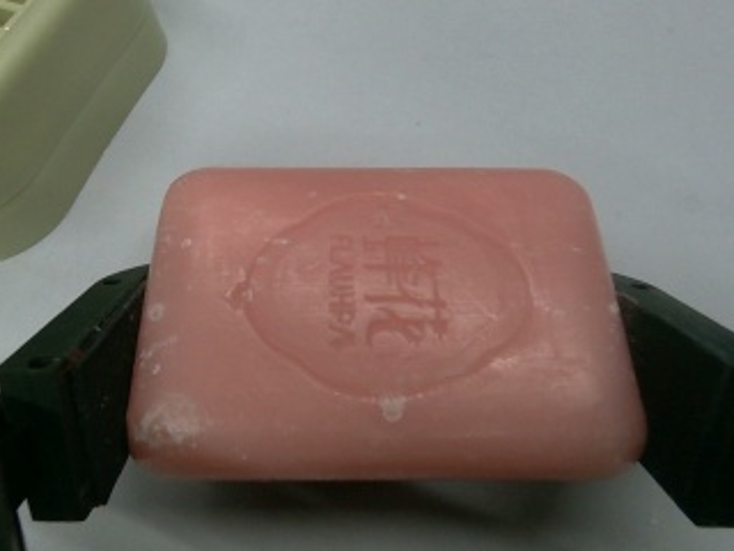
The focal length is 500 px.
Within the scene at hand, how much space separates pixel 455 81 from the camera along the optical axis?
0.136 metres

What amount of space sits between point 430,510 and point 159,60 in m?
0.127

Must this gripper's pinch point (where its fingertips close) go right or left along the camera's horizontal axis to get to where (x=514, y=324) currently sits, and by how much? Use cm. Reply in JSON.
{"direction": "right", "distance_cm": 2.2}

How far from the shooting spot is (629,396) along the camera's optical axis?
0.072 m

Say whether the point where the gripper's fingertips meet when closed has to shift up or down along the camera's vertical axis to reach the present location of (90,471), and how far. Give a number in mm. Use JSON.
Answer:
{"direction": "down", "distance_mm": 18}

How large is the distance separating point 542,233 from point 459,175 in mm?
16

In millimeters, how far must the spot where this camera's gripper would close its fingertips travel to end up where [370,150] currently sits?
41

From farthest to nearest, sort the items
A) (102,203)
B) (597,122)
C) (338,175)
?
(597,122)
(102,203)
(338,175)

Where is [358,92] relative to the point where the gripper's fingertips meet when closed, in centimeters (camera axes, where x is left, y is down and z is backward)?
(0.1, -5.7, -1.9)

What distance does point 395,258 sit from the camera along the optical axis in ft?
0.247

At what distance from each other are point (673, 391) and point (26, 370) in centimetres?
8.7

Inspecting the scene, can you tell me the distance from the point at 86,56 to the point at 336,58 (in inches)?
2.50

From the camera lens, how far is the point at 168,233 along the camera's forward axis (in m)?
0.076

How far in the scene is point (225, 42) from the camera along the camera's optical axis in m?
0.137

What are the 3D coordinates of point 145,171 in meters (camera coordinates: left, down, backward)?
(0.054, -0.025, -0.117)

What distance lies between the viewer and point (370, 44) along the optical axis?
14.0 centimetres

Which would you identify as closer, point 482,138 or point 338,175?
point 338,175

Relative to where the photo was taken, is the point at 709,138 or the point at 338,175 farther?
the point at 709,138

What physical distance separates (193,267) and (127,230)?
0.158ft

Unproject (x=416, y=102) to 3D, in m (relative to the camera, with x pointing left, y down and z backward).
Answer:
(-0.013, -0.045, -0.132)

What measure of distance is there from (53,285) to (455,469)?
91mm

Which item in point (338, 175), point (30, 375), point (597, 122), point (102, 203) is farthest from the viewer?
point (597, 122)

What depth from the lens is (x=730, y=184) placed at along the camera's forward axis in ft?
0.422

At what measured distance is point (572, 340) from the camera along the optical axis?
0.237ft

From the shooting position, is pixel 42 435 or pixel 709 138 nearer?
pixel 42 435

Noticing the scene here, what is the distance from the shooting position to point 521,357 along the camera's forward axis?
0.231 feet

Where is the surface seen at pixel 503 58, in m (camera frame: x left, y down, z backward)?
(-0.037, -0.060, -0.141)
